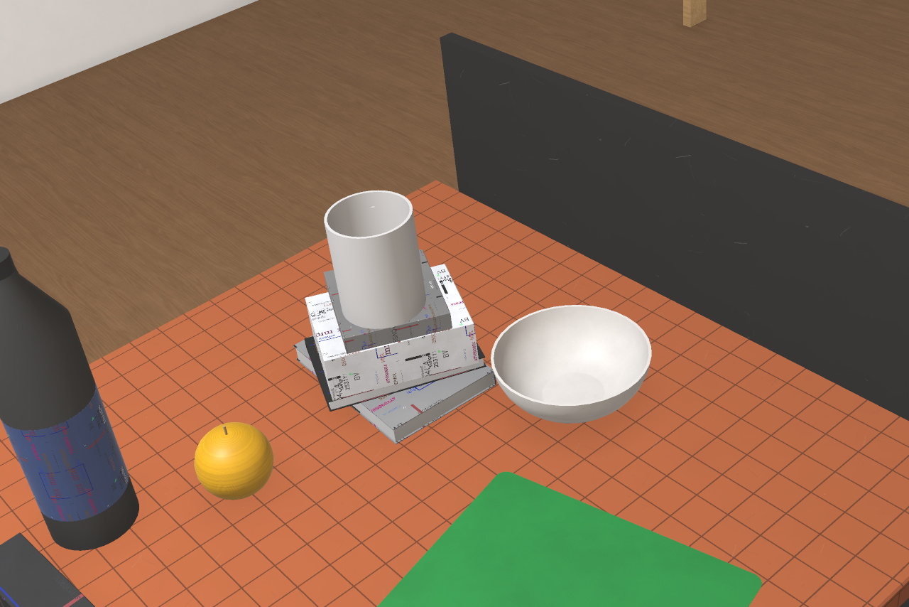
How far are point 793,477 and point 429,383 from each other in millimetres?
379

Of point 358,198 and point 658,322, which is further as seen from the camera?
point 658,322

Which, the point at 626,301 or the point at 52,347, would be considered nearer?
the point at 52,347

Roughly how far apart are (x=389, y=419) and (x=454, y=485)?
10.5 centimetres

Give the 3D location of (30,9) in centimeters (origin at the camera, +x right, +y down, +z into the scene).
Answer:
(-136.9, -94.7, 398.4)

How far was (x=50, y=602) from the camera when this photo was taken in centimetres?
108.7

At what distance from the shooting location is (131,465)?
127.3cm

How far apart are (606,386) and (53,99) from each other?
10.480 ft

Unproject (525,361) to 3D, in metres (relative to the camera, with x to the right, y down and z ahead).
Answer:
(0.075, 0.061, 1.309)

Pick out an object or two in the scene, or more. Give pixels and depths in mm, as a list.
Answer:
- mug (376, 261): 1187 mm

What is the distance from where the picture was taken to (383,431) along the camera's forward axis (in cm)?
127.1

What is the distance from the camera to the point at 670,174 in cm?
137.3

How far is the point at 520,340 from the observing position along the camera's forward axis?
4.297 ft

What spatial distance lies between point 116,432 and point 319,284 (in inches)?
12.33

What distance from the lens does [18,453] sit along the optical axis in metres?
1.121

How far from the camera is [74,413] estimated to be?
110.0 centimetres

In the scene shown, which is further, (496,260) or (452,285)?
(496,260)

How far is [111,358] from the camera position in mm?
1426
